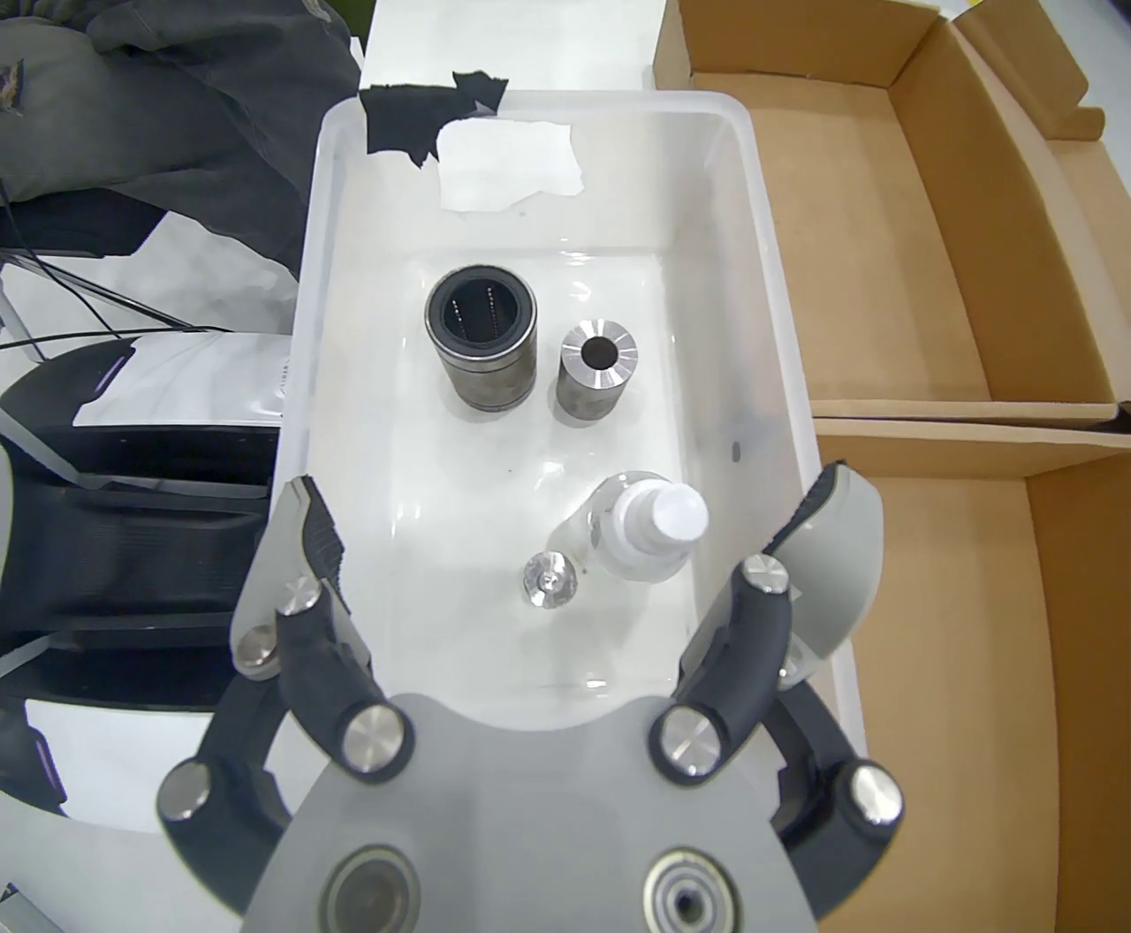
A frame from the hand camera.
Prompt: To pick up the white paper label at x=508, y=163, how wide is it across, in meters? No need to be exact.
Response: 0.04 m

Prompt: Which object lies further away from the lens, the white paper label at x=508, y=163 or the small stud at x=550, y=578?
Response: The white paper label

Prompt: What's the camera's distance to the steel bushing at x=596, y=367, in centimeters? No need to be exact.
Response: 21 cm

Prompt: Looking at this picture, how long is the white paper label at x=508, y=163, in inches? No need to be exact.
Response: 3 in

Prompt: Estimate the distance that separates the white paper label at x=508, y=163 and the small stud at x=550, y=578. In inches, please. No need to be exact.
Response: 8 in

